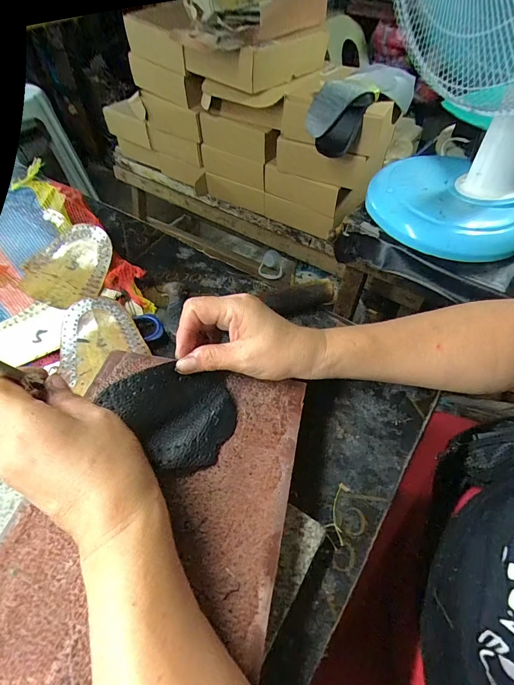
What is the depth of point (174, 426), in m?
0.240
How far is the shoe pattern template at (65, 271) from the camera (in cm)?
38.4
